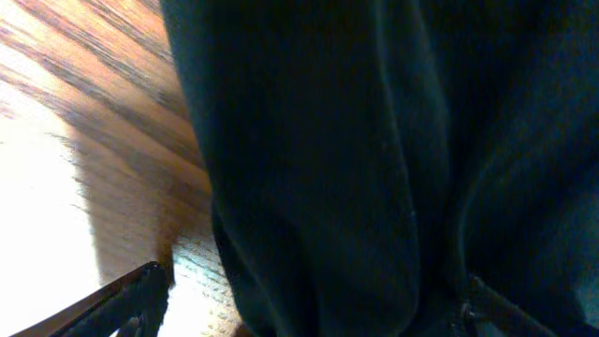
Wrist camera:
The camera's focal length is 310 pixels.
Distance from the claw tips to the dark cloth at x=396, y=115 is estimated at 5.8 cm.
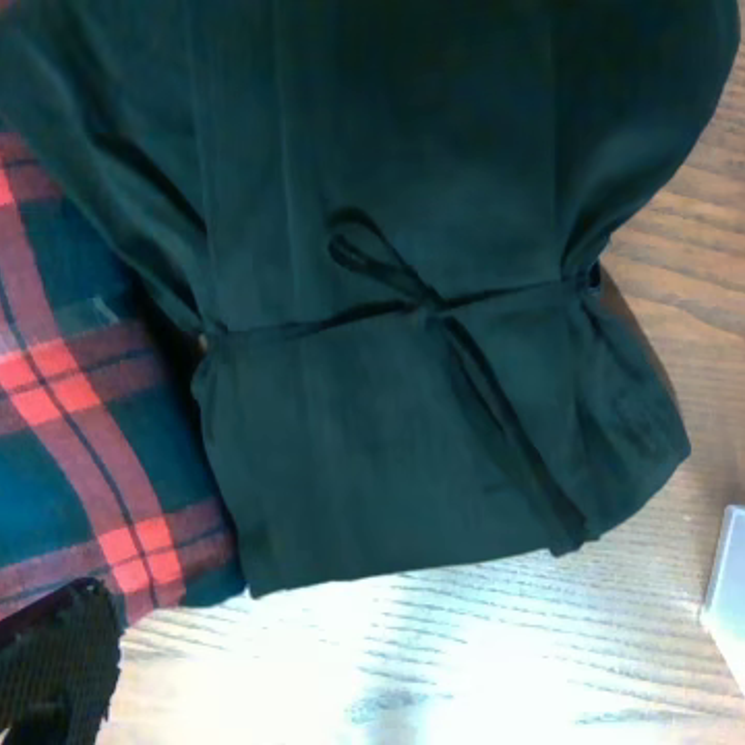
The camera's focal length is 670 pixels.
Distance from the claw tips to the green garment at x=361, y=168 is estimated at 18.8 cm.
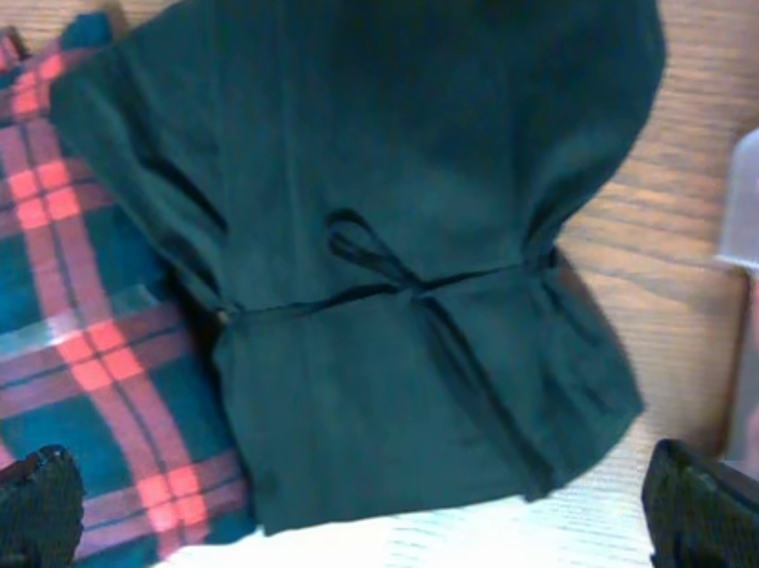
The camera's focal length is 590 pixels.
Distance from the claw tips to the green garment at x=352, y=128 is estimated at 19.4 cm.
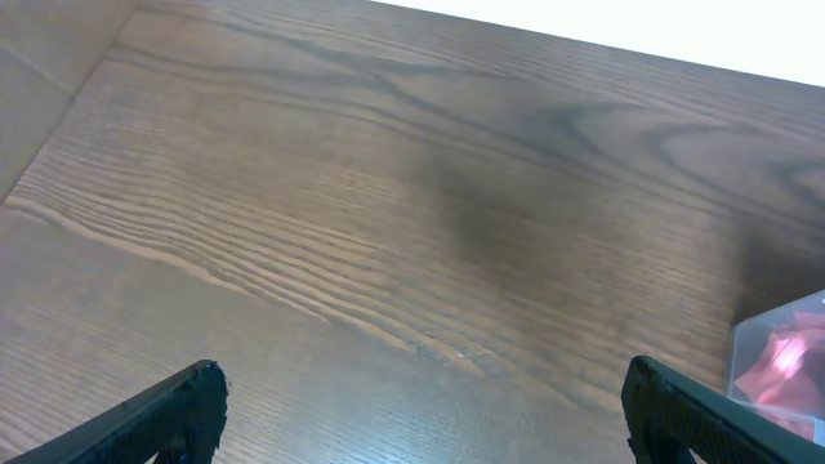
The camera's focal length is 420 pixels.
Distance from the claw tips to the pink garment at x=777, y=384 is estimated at 30.0 cm.
